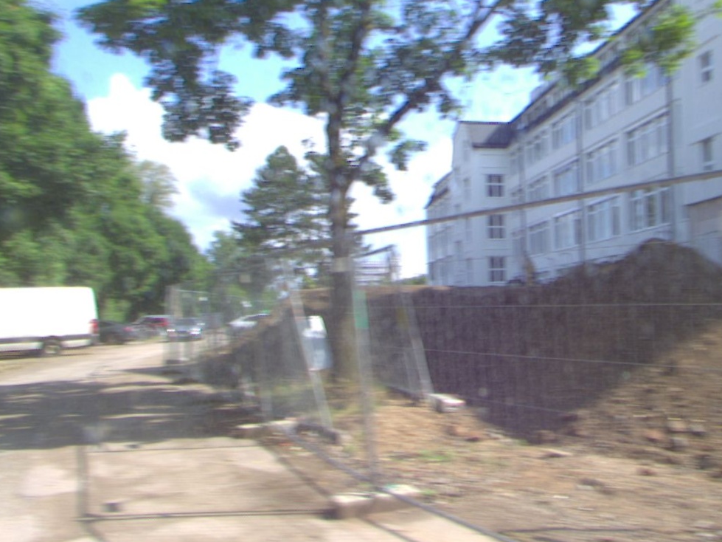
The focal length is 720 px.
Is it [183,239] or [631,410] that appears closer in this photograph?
[631,410]

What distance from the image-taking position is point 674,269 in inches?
367

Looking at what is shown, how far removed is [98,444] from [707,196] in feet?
99.6

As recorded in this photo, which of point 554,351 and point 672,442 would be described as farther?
point 554,351

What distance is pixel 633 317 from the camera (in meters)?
8.66

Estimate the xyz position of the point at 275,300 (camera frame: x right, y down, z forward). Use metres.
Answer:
(-0.88, 0.30, 7.93)

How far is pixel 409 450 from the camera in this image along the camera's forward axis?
7.56 meters

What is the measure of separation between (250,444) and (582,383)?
3857 millimetres

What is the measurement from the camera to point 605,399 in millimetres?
7679

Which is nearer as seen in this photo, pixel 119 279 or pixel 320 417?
pixel 320 417

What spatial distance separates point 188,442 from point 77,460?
3.79 feet

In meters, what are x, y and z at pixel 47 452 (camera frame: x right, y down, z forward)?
(-3.40, 1.93, 8.41)

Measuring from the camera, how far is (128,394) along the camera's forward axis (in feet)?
45.1

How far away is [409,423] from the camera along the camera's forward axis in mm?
8525

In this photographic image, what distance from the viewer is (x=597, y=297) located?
30.8 ft

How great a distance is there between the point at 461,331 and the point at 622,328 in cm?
416

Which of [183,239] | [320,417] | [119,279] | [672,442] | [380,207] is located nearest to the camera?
[672,442]

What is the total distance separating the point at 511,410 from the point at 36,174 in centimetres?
1628

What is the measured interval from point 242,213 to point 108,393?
60.3 m

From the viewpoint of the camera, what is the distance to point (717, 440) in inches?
259

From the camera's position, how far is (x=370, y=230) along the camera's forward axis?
488 centimetres

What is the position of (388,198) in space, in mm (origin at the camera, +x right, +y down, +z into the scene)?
(595, -1385, 14679)

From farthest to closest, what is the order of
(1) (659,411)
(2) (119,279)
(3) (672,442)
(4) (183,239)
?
(4) (183,239) → (2) (119,279) → (1) (659,411) → (3) (672,442)
